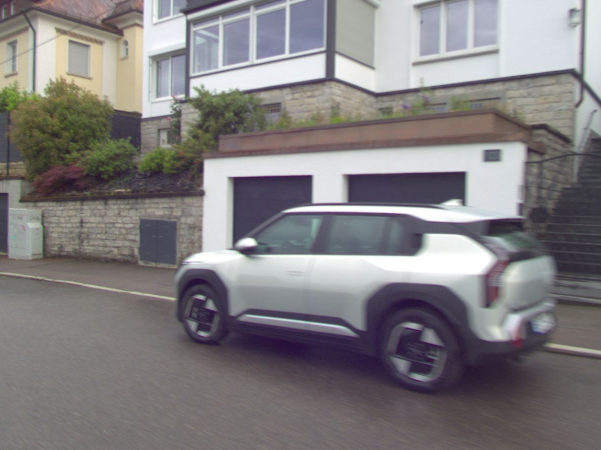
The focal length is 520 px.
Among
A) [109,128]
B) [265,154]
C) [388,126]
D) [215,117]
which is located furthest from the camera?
[109,128]

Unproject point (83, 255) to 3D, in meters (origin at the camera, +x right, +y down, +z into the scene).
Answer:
(-6.47, 0.88, 15.44)

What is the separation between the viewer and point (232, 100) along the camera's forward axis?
13723mm

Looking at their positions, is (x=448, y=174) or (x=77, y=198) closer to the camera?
(x=448, y=174)

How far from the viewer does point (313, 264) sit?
502 cm

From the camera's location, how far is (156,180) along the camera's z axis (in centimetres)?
1449

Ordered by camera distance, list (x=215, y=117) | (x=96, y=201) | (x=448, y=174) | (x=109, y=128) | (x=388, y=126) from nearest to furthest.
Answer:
(x=448, y=174), (x=388, y=126), (x=215, y=117), (x=96, y=201), (x=109, y=128)

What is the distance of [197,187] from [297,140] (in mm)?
3232

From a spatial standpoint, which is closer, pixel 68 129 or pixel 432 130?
pixel 432 130

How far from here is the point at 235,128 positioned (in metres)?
13.7

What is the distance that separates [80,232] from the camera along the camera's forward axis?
51.1 feet

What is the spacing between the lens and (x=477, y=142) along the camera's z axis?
28.3 feet

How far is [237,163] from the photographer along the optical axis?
38.7ft

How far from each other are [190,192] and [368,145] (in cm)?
504

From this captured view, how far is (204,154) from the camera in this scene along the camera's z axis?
43.3 feet

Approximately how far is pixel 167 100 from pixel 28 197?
20.9 ft

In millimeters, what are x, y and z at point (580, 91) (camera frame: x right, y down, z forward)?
(7420, -3442, 13921)

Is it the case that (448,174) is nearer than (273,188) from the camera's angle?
Yes

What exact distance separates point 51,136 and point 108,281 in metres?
8.24

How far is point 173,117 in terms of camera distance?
2038 cm

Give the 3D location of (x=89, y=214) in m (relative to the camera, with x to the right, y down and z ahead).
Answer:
(-6.27, -0.31, 15.34)

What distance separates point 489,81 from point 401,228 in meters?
10.9

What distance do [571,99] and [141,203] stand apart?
1123cm
